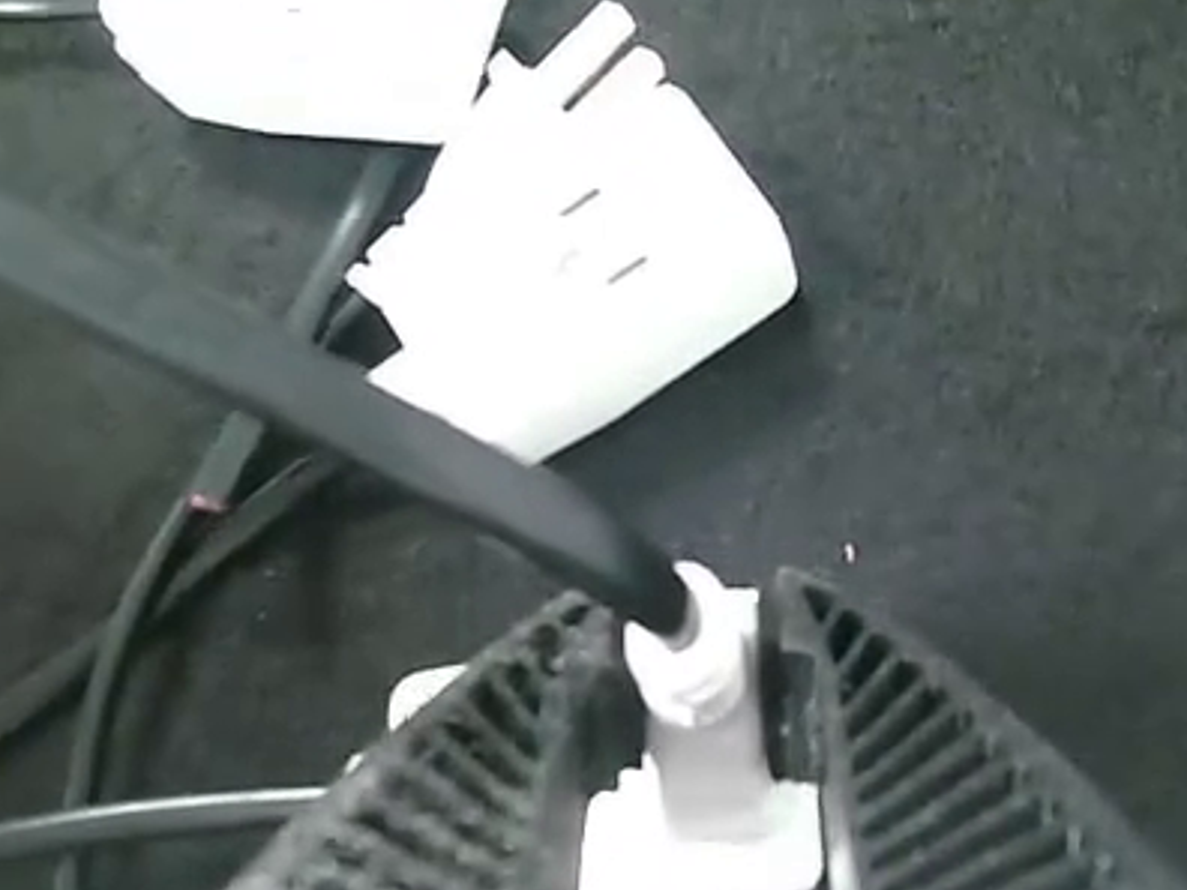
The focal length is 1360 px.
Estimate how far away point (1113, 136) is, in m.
0.19
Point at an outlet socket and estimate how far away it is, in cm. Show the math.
Location: (577, 238)
Opposite edges: (458, 130), (646, 398)
Size in pixels = sqrt((646 - 458)^2 + (398 - 130)^2) = 327 px
Physical size ≈ 4.5 cm
Distance from the camera = focal length * physical size / size in pixels = 1360 * 4.5 / 327 = 18.7 cm
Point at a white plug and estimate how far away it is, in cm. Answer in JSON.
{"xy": [702, 774], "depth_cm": 12.8}
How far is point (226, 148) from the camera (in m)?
0.20
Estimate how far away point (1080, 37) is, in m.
0.20
